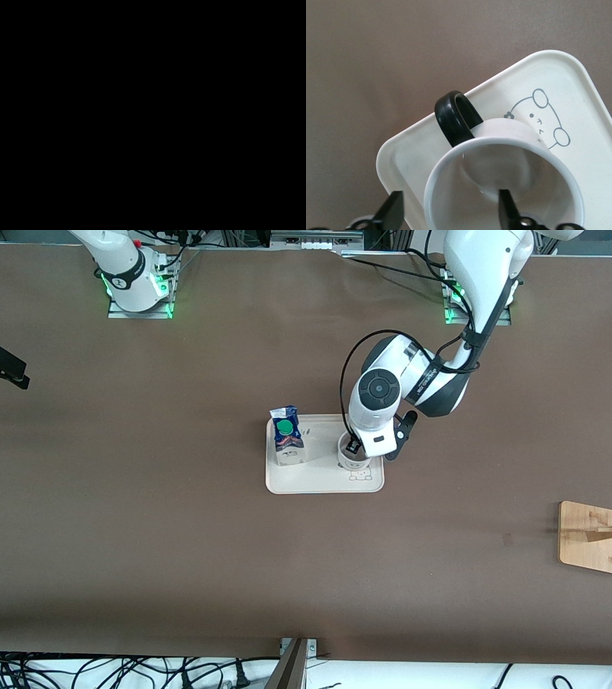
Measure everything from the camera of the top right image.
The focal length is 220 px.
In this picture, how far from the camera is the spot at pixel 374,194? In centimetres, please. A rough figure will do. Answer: 25 cm
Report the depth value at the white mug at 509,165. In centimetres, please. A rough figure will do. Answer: 21 cm
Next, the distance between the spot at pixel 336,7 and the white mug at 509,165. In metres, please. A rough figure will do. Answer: 0.23 m
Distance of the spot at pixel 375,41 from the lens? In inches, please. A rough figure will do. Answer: 9 in
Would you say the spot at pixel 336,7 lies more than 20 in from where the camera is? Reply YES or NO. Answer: NO
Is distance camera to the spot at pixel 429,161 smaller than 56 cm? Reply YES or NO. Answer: YES
